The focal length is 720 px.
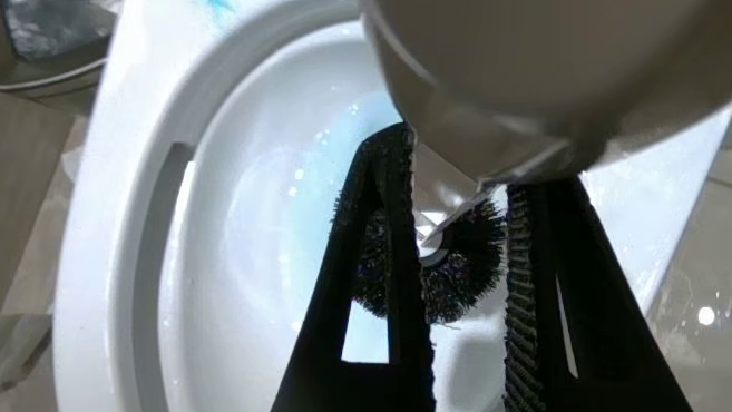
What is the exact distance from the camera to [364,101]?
0.592 metres

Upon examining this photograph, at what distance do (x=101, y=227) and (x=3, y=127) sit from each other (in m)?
0.462

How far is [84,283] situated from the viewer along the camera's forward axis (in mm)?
480

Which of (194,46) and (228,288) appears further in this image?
(228,288)

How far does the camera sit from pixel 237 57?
19.73 inches

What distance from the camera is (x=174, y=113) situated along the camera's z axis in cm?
48.6

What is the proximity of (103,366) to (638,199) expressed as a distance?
0.351 meters

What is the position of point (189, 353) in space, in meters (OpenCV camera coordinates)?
(-0.130, 0.109, 0.538)

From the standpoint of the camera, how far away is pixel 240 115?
21.66 inches

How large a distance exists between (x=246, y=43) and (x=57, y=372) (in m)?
0.250

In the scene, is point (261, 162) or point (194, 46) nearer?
point (194, 46)

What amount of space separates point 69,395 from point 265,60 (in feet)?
0.868

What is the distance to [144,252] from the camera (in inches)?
19.88

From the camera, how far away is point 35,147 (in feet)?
2.996

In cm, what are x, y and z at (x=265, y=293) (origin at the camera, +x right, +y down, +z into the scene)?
(-8.2, 7.1, 59.4)

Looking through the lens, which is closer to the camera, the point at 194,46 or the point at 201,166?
the point at 194,46

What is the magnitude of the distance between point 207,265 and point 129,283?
8.3cm

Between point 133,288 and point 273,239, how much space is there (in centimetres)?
13.7

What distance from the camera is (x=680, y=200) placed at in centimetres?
41.4

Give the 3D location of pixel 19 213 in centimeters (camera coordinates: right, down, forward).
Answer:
(-44.2, 0.9, 93.1)

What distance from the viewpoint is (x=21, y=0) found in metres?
0.675
